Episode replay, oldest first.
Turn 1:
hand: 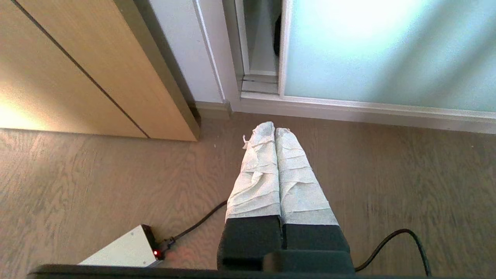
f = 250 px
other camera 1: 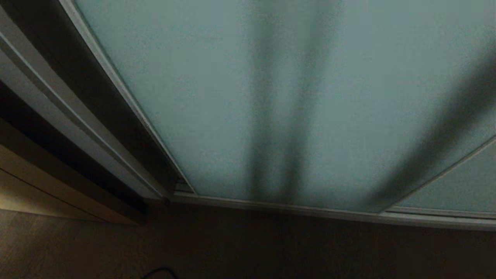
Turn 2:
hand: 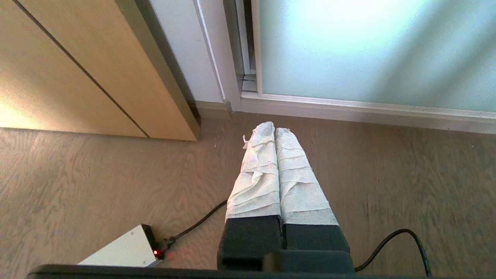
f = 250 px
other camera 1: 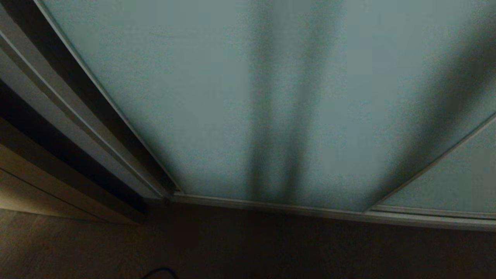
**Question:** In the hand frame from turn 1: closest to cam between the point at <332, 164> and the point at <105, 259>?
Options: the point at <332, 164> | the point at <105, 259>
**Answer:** the point at <105, 259>

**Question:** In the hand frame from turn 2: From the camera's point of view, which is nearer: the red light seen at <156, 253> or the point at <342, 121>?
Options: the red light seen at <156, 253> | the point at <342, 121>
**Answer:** the red light seen at <156, 253>

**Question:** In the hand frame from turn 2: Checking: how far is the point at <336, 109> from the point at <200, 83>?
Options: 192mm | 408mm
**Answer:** 408mm

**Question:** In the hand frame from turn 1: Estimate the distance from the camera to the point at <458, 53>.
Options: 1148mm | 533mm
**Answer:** 533mm

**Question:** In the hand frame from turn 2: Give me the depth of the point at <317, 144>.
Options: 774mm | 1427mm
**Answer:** 774mm

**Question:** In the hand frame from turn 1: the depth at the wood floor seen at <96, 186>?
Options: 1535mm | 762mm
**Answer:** 762mm

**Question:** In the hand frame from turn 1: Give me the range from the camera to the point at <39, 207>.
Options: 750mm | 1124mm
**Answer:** 750mm

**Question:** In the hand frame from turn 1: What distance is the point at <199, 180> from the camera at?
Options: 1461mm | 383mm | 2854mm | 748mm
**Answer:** 748mm

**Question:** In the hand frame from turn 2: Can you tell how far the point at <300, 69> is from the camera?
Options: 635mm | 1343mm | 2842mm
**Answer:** 635mm

